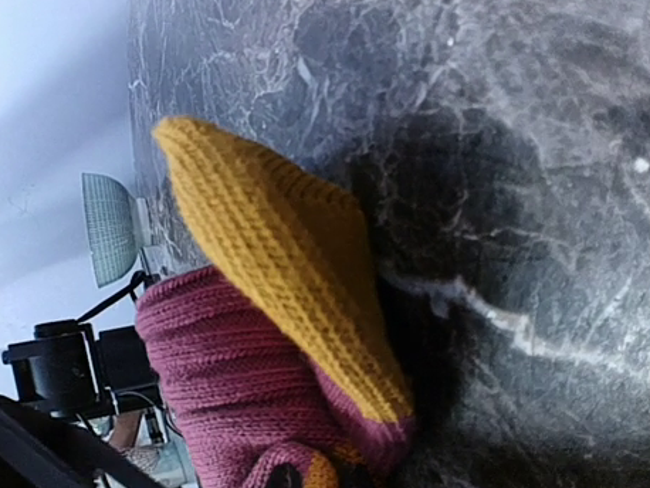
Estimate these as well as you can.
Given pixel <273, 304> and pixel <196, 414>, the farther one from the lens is pixel <196, 414>.
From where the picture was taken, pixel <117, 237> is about 40.2 centimetres away.
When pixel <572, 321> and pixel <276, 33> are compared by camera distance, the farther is pixel <276, 33>.
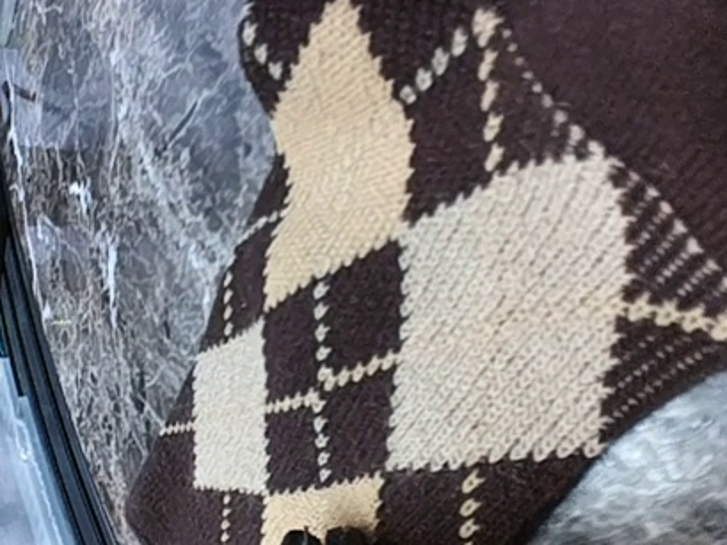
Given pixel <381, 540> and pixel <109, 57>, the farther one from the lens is pixel <109, 57>.
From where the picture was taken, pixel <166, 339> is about 15.2 centimetres away.
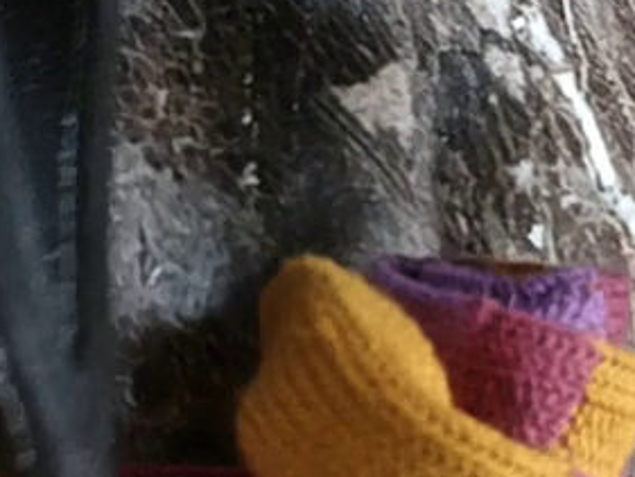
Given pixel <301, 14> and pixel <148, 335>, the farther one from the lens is pixel <301, 14>.
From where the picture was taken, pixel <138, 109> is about 10.5 centimetres away.
